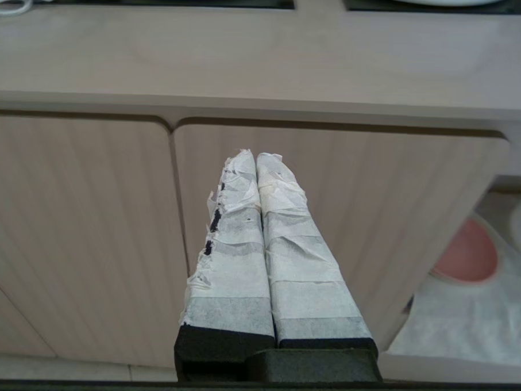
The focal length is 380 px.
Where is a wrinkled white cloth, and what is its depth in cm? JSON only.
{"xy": [513, 321], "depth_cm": 73.7}
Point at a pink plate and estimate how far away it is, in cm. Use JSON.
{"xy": [467, 266], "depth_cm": 76.0}
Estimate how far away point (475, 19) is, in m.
0.584
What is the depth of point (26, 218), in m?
0.603
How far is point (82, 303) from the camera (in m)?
0.804
